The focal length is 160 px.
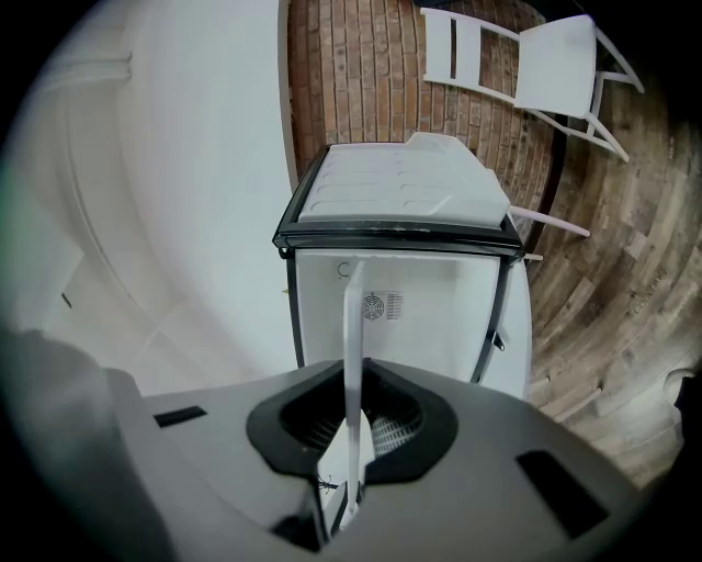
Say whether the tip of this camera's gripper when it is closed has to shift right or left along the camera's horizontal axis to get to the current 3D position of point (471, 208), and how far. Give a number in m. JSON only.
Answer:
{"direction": "right", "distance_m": 0.195}

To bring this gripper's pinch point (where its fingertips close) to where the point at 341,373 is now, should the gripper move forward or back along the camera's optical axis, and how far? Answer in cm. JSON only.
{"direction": "back", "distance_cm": 1.9}

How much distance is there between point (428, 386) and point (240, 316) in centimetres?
171.4

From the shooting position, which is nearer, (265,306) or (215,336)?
(265,306)

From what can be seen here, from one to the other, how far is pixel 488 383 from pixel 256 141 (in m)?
1.172

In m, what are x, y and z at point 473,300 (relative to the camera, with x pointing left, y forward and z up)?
(-0.290, 0.348, -0.049)

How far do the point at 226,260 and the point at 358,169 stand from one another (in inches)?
42.50

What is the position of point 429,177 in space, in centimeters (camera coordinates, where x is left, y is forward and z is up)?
(-17.3, 32.1, 23.2)

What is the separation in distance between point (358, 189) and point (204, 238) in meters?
1.157

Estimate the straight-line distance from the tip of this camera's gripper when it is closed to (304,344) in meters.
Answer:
0.288

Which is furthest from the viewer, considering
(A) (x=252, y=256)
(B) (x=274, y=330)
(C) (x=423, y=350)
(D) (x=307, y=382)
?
(B) (x=274, y=330)

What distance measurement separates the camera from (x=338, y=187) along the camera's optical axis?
330mm

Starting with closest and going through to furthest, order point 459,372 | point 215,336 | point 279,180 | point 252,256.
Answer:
point 459,372, point 279,180, point 252,256, point 215,336

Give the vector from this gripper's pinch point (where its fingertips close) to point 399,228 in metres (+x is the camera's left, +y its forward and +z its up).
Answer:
(-0.078, 0.133, 0.130)

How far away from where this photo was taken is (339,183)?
334 millimetres

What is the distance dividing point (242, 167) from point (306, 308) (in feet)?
2.509

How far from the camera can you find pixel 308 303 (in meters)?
0.372

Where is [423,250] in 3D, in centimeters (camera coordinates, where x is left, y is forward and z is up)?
(-12.2, 27.1, 5.0)

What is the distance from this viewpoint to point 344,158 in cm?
38.7

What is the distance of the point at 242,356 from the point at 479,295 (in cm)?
272.4

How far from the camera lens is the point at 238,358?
2.120m

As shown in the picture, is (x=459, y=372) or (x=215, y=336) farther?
(x=215, y=336)

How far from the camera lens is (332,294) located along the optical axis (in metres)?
0.528

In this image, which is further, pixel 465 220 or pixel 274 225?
pixel 274 225

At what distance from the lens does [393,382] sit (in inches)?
2.89

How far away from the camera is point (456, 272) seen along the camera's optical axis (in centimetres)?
43.8

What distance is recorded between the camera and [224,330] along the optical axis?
64.28 inches
